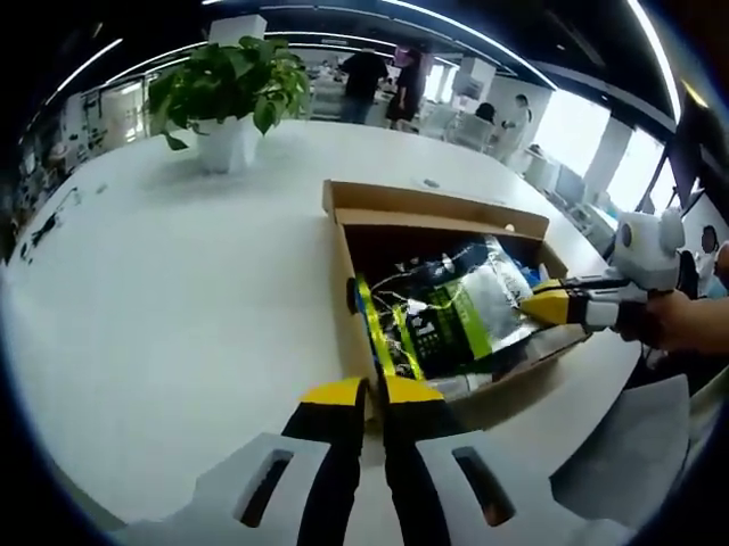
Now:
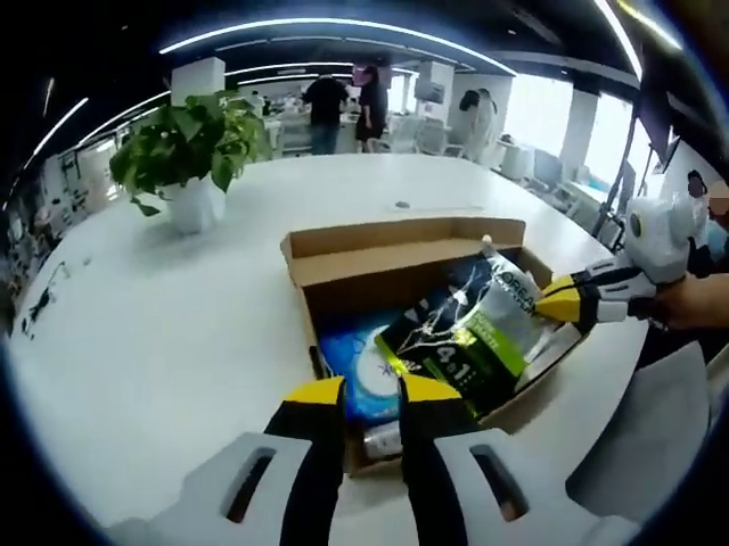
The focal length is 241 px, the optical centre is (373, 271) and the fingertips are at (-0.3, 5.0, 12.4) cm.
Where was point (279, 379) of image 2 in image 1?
[300, 323]
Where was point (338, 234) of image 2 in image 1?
[377, 192]
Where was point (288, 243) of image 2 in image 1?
[329, 189]
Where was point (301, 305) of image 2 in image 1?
[337, 244]
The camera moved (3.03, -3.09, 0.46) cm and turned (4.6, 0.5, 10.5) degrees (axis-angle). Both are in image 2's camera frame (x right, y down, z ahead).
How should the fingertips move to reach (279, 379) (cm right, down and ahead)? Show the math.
Same point in image 1: (300, 323)
Lens distortion: too large to triangulate
Estimated depth ≈ 21.8 cm
Right of the camera ≈ -9.7 cm
Down from the camera ≈ 11.2 cm
From the fingertips = (right, down, depth) − fingertips = (-9.7, 11.2, 21.8) − (-0.3, 5.0, 12.4) = (-9.4, 6.2, 9.4) cm
If I closed now, would that point be between the fingertips? no
